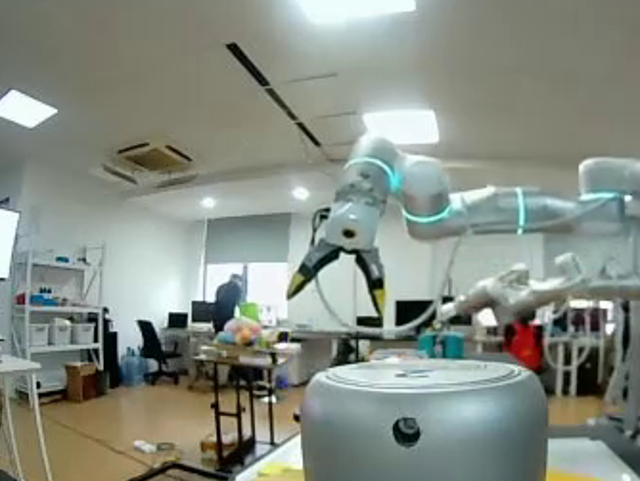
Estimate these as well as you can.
Question: Looking at this photo, what's the depth of the surface at (637, 309)?
1. 1.77 meters 2. 3.02 meters 3. 1.04 meters
Answer: 1.

Question: Looking at this photo, what's the depth of the surface at (209, 48)?
1. 2.40 meters 2. 1.13 meters 3. 0.54 meters 4. 5.07 meters
Answer: 1.

Question: Looking at this photo, what's the depth of the surface at (188, 62)?
1. 1.52 meters 2. 2.53 meters
Answer: 2.

Question: Looking at this photo, what's the depth of the surface at (541, 336)?
1. 3.93 meters 2. 8.51 meters
Answer: 1.

Question: Looking at this photo, what's the depth of the surface at (407, 135)?
1. 7.58 meters 2. 3.58 meters
Answer: 2.

Question: Looking at this photo, what's the depth of the surface at (508, 286)?
1. 2.71 meters 2. 1.04 meters 3. 1.68 meters 4. 0.64 meters
Answer: 3.

